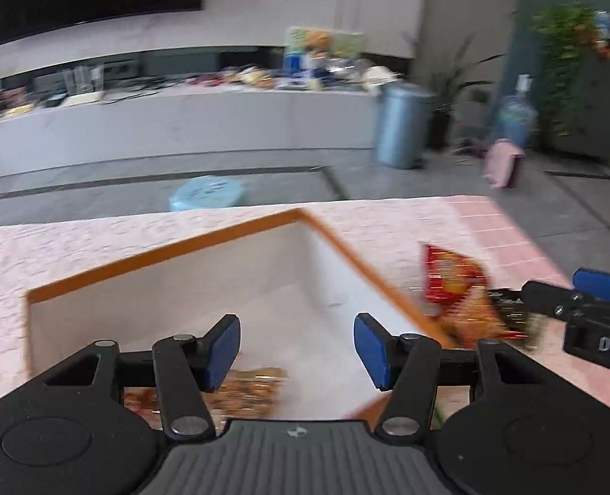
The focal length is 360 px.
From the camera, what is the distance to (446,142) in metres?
1.954

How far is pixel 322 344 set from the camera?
37.3cm

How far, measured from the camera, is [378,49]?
1.733m

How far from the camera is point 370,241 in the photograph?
0.534m

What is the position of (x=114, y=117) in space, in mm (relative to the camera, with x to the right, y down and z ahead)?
(-856, -581, 1385)

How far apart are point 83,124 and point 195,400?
172.5cm

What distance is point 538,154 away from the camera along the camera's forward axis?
2.232 m

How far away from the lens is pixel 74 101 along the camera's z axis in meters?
1.322

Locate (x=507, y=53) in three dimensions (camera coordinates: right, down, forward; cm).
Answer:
(137.1, -129.1, 187.8)

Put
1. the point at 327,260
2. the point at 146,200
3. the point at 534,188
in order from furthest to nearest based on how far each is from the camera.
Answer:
the point at 534,188 > the point at 146,200 > the point at 327,260

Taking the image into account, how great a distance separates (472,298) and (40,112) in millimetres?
1805

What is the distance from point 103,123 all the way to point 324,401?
62.27 inches

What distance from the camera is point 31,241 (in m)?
0.448

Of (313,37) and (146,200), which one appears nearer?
(146,200)

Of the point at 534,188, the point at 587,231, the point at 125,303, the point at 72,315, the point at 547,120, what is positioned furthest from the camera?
the point at 547,120

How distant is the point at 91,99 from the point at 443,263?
5.337 feet

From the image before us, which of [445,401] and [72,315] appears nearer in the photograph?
[72,315]

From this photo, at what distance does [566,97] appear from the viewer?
190.8 cm

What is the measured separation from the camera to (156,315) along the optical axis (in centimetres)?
34.2

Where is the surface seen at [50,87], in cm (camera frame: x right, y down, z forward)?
(-129.0, -80.6, 135.1)

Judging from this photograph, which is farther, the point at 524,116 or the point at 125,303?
the point at 524,116

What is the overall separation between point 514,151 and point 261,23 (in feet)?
4.624

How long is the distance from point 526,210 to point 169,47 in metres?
1.915
